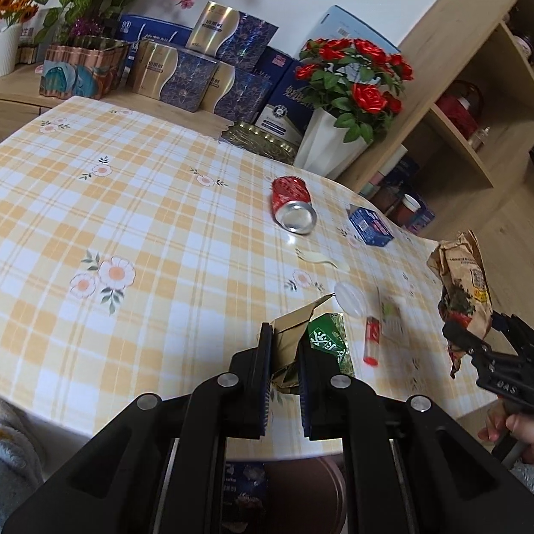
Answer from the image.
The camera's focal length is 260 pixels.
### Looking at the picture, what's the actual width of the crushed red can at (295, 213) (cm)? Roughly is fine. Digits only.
6

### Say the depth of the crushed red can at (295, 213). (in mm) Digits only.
392

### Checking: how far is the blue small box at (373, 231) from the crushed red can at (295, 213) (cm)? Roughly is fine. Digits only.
23

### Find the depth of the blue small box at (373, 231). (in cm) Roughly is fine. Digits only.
54

